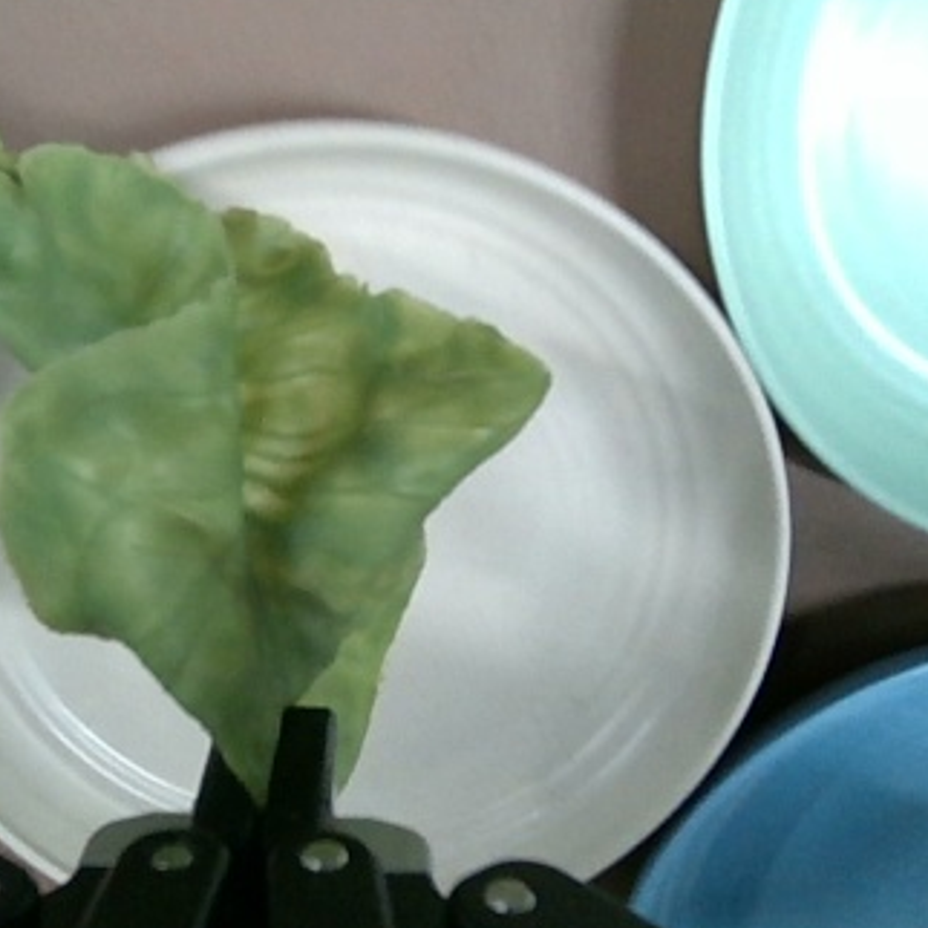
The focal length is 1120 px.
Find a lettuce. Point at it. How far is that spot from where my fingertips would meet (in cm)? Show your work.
Where the fingertips would meet: at (276, 806), depth: about 16.4 cm
Lettuce: at (237, 436), depth: about 15.1 cm
Ahead = object depth - fingertip depth = 15.1 - 16.4 = -1.3 cm
Right of the fingertips: about -0.4 cm
Down from the fingertips: about -5.5 cm
Distance = sqrt(ahead^2 + right^2 + down^2) = sqrt((-1.3)^2 + (-0.4)^2 + (-5.5)^2) = 5.7 cm
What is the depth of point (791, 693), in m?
0.283
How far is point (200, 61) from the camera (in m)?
0.230
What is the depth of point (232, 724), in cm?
15.5
